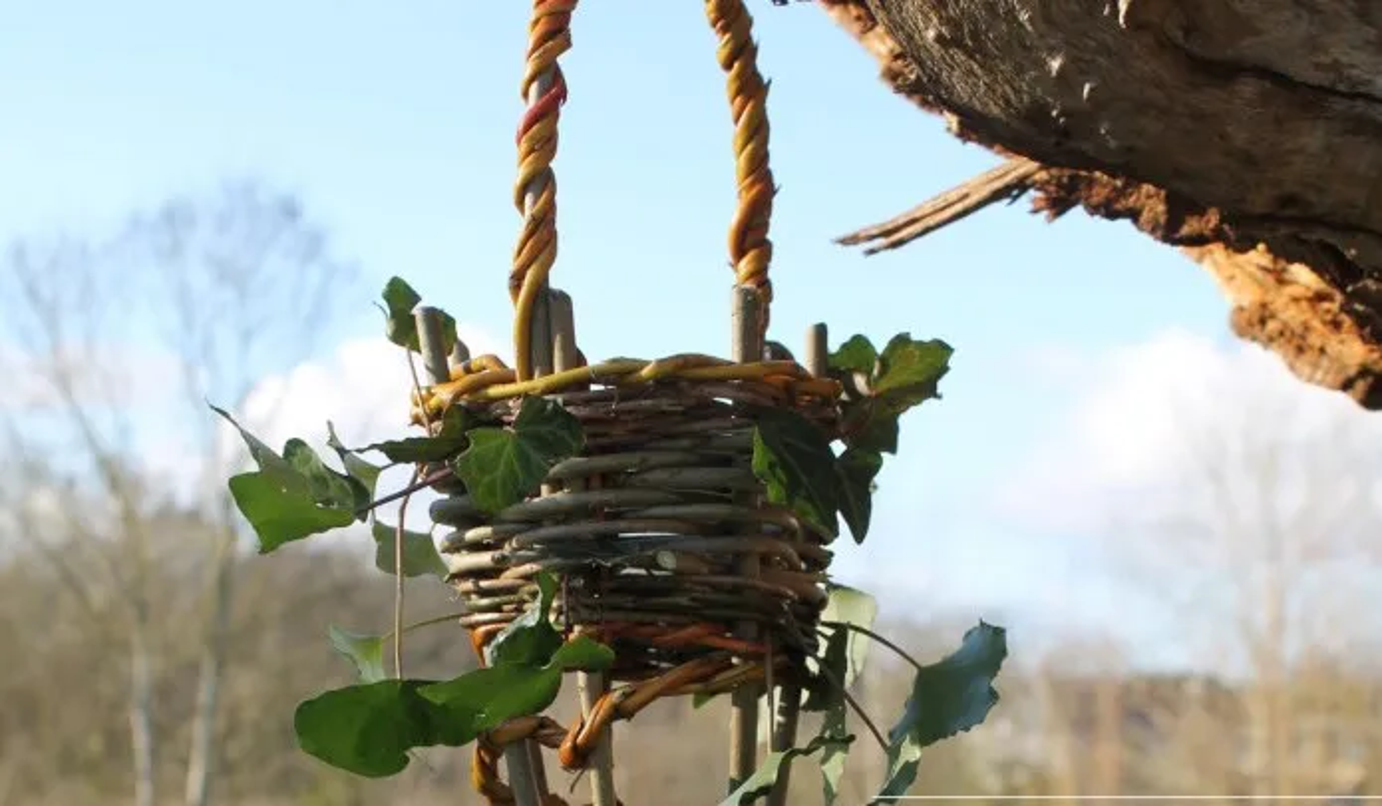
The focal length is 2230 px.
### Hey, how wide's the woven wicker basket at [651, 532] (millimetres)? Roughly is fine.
133

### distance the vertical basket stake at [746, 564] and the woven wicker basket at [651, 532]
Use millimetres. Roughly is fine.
38

